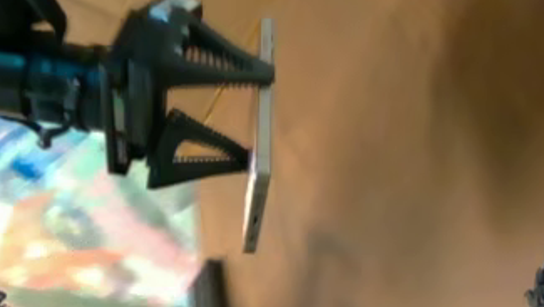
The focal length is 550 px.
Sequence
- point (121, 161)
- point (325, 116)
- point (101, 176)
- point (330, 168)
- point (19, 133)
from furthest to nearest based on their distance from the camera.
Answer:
1. point (101, 176)
2. point (19, 133)
3. point (325, 116)
4. point (330, 168)
5. point (121, 161)

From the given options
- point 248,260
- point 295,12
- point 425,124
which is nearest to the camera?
point 425,124

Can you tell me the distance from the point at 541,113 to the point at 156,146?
25.9 centimetres

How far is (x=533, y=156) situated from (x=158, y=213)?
899 millimetres

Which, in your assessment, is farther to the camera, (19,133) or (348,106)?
(19,133)

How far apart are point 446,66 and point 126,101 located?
0.272m

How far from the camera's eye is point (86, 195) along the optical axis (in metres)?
1.092

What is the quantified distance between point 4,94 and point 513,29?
1.178ft

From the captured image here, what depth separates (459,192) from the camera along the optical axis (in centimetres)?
40.0

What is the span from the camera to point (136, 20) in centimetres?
33.5

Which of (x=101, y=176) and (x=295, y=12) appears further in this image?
(x=101, y=176)

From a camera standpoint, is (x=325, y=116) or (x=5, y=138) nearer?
(x=325, y=116)

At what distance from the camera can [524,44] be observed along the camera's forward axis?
0.389 meters

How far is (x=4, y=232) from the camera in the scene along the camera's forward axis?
1105 millimetres

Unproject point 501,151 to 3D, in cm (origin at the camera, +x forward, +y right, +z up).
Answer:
(37.9, 15.6, 0.2)

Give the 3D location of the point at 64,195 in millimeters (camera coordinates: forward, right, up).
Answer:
(1083, -416, -83)

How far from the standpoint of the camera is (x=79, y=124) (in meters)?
0.343

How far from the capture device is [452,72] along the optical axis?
0.448m

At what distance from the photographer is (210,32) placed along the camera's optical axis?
1.117 feet

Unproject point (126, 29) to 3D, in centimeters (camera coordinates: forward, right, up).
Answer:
(33.1, -9.1, 7.8)

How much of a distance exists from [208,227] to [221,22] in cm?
35.4

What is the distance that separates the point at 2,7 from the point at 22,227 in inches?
35.34

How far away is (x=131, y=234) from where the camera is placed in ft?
3.825
